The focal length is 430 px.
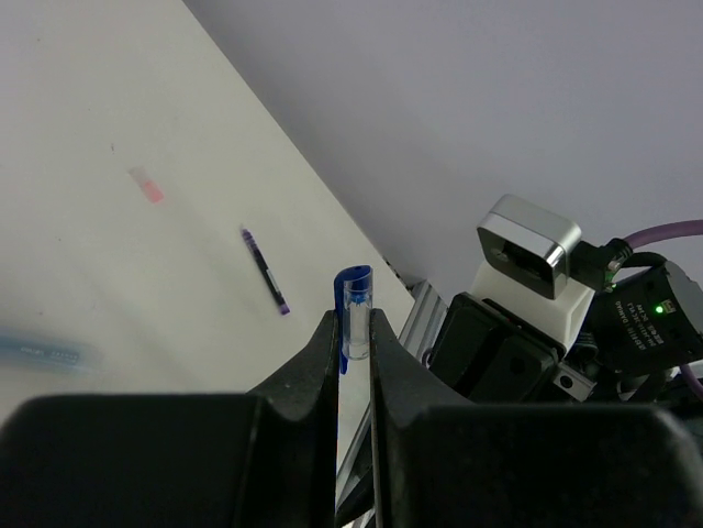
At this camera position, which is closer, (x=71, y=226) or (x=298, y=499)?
(x=298, y=499)

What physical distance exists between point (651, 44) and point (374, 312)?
23.54 inches

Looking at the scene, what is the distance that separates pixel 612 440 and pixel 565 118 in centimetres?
66.4

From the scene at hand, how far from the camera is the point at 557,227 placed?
0.189 metres

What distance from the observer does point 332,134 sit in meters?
0.731

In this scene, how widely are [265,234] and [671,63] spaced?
0.551 metres

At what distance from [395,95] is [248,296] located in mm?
390

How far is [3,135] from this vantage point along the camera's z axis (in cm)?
37.0

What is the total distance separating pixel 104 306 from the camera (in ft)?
1.220

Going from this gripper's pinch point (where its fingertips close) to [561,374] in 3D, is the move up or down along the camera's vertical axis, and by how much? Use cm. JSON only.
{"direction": "down", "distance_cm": 3.3}

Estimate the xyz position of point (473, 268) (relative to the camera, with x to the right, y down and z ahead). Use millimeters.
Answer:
(207, 6, 769)

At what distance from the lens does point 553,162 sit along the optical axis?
24.93 inches

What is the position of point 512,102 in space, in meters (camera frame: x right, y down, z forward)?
(0.221, -0.233, 0.613)

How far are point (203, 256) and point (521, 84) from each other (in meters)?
0.483

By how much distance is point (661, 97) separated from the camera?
548 mm

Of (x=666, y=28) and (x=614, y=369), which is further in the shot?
(x=666, y=28)

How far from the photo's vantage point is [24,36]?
1.399ft

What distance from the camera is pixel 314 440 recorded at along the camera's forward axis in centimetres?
6.3

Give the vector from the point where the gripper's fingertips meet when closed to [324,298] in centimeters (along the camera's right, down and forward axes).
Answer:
(-4.4, 2.6, 43.8)

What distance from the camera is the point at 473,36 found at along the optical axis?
1.934ft

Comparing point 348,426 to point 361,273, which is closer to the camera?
point 361,273

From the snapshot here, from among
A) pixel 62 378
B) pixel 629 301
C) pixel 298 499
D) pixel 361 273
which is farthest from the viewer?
pixel 62 378

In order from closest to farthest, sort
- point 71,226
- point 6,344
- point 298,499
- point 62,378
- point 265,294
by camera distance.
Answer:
point 298,499 → point 6,344 → point 62,378 → point 71,226 → point 265,294

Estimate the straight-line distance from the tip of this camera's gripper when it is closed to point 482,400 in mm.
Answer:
98

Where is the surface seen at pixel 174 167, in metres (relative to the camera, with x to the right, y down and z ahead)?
(-0.212, -0.113, 0.493)

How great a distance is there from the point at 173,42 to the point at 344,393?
52.5 centimetres

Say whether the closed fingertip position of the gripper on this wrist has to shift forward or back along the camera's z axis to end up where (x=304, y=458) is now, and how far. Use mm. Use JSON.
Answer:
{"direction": "back", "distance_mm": 97}
